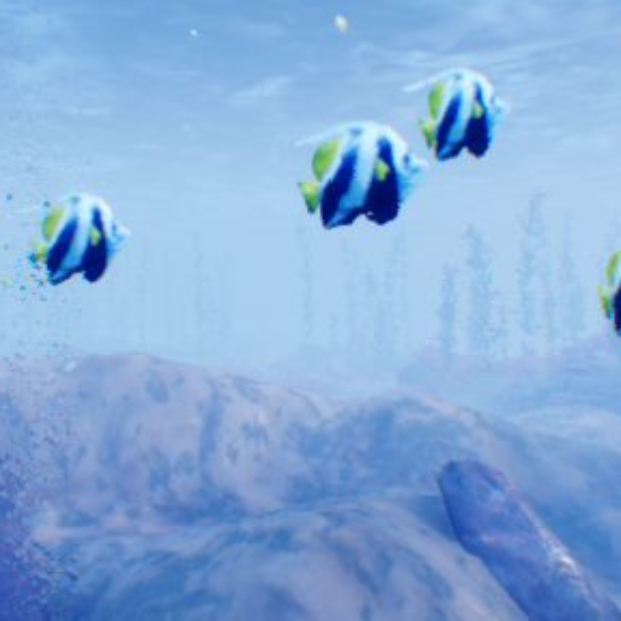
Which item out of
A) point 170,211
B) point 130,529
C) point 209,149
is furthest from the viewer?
point 170,211

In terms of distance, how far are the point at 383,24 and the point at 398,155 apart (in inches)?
776

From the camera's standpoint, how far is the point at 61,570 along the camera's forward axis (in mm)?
7729

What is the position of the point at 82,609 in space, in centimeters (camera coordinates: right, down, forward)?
(-238, 308, 706)

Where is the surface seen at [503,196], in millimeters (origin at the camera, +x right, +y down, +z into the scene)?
(17530, -10629, 64847)

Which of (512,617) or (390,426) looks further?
(390,426)

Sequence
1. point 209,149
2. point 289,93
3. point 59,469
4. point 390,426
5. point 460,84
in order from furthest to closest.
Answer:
point 209,149 > point 289,93 > point 390,426 > point 59,469 > point 460,84

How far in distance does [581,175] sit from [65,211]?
53855 mm

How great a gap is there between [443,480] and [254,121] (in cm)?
2868

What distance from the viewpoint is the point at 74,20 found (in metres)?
20.4

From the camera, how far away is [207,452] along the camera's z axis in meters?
10.4

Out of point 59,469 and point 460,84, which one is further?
point 59,469

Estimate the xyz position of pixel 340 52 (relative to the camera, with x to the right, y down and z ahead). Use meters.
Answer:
(0.97, -9.13, 24.12)

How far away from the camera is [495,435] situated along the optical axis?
10.9 meters

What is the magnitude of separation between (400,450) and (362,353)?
29.9m

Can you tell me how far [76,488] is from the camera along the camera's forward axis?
31.3 feet

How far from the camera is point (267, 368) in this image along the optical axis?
37.4 metres

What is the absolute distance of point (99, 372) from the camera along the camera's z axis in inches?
437

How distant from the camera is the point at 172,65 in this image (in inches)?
984

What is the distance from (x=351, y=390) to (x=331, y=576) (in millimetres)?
22844

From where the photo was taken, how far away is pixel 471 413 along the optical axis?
1129cm

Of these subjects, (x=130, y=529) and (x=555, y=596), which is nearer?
(x=555, y=596)

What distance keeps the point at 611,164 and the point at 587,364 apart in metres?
31.3
